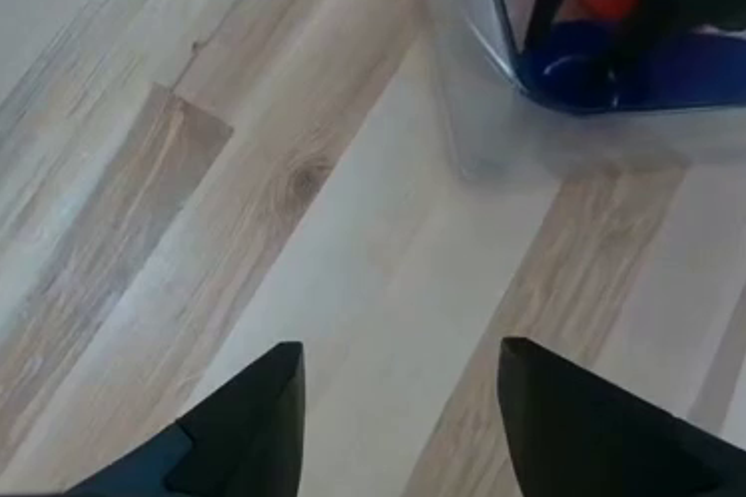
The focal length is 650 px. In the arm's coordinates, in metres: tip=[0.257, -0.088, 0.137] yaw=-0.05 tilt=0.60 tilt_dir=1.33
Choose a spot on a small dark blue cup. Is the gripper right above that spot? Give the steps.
Small dark blue cup: at (655, 70)
Where the gripper would land: (322, 393)
Offset right in the picture: about 0.142 m
Offset up in the picture: about 0.136 m
Picture right, in the arm's axes = (cos(yaw), sin(yaw)) = (cos(-0.05), sin(-0.05)) = (0.999, -0.050)
Picture up, in the arm's axes = (-sin(yaw), cos(yaw)) = (0.050, 0.999)
Move = offset right * picture right + offset up * picture up = 0.142 * (0.999, -0.050) + 0.136 * (0.050, 0.999) = (0.149, 0.129) m
New position = tip + move = (0.257, -0.088) + (0.149, 0.129) = (0.406, 0.041) m
Length of the move = sqrt(0.149^2 + 0.129^2) = 0.197 m
Lined up (within 0.02 m)? 0.197 >= 0.02, so no
